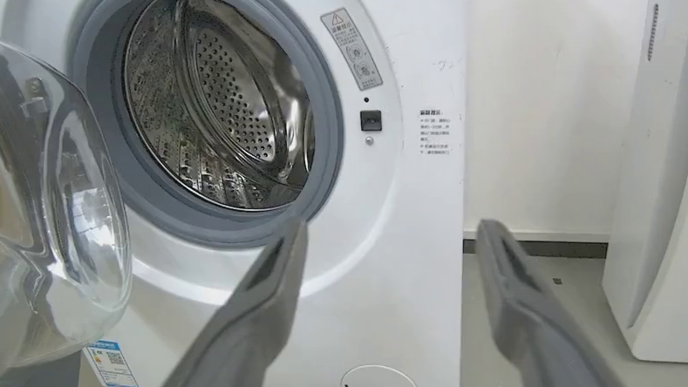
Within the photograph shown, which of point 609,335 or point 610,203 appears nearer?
point 609,335

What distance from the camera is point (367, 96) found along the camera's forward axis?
44.5 cm

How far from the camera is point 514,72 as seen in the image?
84.9 cm

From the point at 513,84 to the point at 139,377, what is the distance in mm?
869

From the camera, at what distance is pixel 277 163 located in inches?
36.90

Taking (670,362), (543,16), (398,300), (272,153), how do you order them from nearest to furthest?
(398,300) → (670,362) → (543,16) → (272,153)

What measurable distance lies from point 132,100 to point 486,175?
0.697 meters

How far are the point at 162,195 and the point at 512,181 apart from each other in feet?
2.310

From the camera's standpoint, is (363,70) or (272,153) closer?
(363,70)

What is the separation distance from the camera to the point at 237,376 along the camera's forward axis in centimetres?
7.4

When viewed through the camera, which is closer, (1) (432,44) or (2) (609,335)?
(1) (432,44)

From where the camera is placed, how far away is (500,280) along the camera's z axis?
0.088 meters

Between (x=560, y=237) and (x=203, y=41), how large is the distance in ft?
2.875

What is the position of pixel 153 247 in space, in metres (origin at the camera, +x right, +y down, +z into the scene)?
(-0.258, 0.075, 0.610)

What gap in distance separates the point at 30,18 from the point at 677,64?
2.574 ft

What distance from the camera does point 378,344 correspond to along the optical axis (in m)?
0.563

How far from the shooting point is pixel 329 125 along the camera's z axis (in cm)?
46.9

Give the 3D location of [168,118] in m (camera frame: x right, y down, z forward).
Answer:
(-0.332, -0.142, 0.859)

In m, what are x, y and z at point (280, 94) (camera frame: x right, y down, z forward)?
(-0.124, -0.196, 0.874)

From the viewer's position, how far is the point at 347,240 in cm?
52.3

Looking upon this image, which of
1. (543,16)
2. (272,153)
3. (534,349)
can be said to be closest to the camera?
(534,349)

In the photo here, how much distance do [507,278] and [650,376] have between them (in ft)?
2.600

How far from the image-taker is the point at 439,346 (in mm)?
539
